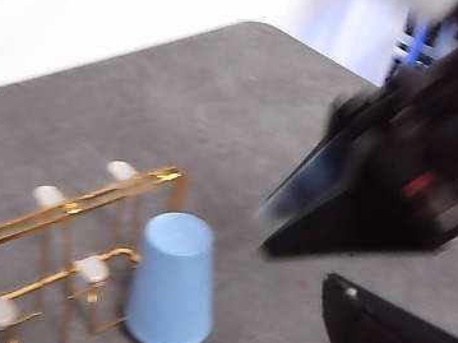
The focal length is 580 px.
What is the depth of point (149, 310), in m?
0.516
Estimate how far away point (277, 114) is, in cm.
92.3
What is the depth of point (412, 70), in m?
0.309
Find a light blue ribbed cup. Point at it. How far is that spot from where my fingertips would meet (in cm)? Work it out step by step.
Where the fingertips would meet: at (145, 296), depth ≈ 13.3 cm
Light blue ribbed cup: at (169, 309), depth ≈ 50.7 cm
Forward = object depth - fingertip depth = 50.7 - 13.3 = 37.4 cm
Right of the fingertips ≈ 2.0 cm
Down from the fingertips ≈ 8.7 cm
Straight-line distance = √(forward² + right² + down²) = √(37.4² + 2.0² + 8.7²) = 38.5 cm
